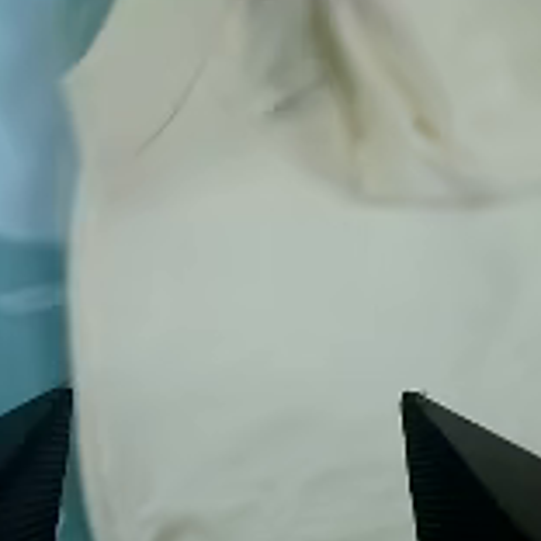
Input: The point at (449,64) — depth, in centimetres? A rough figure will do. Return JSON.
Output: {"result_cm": 24}
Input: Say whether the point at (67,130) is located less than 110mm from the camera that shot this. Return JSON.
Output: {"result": false}
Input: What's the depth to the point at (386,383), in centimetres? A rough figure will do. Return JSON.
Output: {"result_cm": 31}
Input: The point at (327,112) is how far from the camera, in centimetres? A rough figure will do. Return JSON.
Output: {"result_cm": 23}
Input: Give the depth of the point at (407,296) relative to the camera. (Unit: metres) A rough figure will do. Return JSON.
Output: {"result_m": 0.29}
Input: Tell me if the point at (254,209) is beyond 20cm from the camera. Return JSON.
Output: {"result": true}
